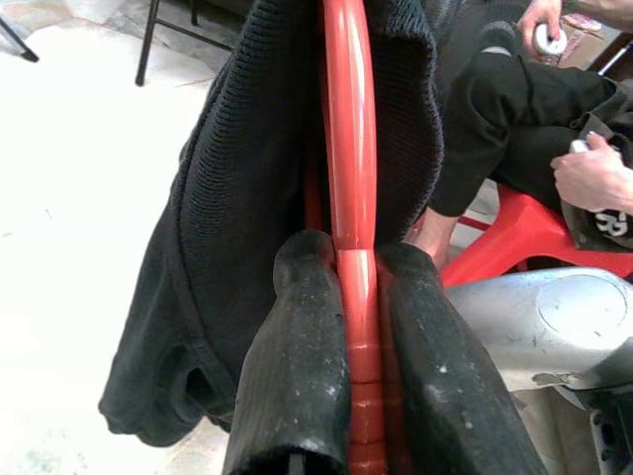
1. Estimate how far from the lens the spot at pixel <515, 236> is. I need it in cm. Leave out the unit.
76.6
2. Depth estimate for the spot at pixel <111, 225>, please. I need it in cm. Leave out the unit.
89.9
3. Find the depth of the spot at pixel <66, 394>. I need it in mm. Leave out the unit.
696
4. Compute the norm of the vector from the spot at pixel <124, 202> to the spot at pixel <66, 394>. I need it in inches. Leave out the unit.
17.0
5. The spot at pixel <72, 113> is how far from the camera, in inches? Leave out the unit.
40.7
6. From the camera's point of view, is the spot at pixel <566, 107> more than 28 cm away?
yes
